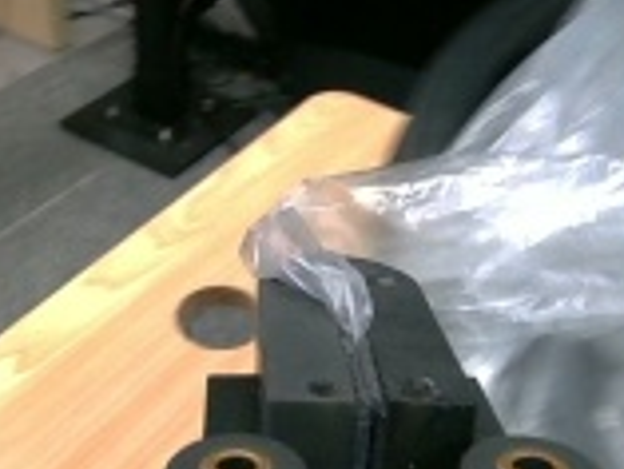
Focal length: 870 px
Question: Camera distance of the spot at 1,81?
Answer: 1.894 meters

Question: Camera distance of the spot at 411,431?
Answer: 0.080 meters

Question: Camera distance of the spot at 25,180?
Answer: 1.621 meters

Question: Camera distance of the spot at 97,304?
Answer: 0.475 meters

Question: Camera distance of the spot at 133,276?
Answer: 0.494 meters

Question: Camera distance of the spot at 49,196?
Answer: 1.584 meters

